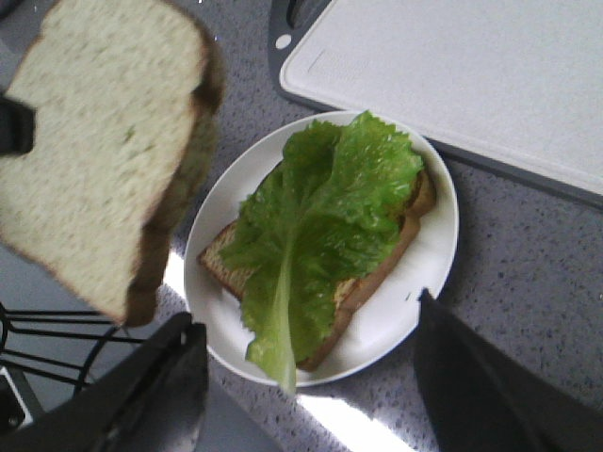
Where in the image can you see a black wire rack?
(48, 345)

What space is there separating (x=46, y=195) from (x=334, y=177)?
0.14 m

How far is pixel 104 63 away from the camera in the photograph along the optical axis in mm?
201

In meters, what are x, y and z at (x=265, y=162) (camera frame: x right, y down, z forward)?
(-0.025, -0.039, 0.345)

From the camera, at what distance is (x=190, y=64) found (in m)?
0.18

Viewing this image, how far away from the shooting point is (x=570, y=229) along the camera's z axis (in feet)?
0.78

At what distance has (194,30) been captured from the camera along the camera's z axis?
0.19 metres

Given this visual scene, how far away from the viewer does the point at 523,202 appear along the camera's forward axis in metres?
0.25

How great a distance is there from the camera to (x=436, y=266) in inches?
9.73

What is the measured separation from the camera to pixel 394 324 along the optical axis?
0.806 feet

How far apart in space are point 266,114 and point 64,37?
19.4 centimetres

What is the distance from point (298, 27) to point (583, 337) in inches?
12.93

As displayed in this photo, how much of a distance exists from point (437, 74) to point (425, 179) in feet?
0.31

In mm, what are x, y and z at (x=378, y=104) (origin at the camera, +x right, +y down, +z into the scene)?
(57, -79, 330)

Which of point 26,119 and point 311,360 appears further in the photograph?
point 311,360

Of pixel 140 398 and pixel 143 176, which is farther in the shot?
pixel 143 176

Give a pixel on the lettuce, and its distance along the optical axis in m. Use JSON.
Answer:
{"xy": [320, 217], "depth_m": 0.253}

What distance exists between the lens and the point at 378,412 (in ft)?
0.78

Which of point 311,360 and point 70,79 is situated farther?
point 311,360
